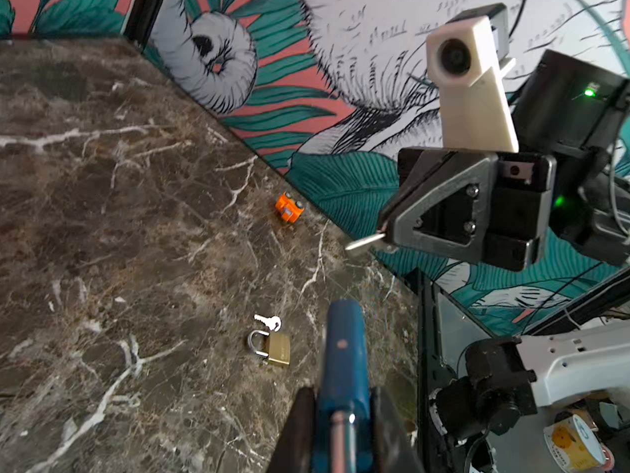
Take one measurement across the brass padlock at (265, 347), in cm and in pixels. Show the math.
Actual size ~ 4.7 cm
Edge pixels: (248, 345), (290, 350)
Size in the image = sqrt((290 - 248)**2 + (350 - 345)**2) = 42 px
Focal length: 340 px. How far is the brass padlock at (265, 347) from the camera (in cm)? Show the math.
Distance from the camera = focal length * actual size / size in the image = 340 * 4.7 / 42 = 38.0 cm
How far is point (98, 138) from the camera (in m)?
0.419
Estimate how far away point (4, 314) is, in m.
0.257
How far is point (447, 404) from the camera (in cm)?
45.1
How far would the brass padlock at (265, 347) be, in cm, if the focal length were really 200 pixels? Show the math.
Distance from the camera = focal length * actual size / size in the image = 200 * 4.7 / 42 = 22.4 cm
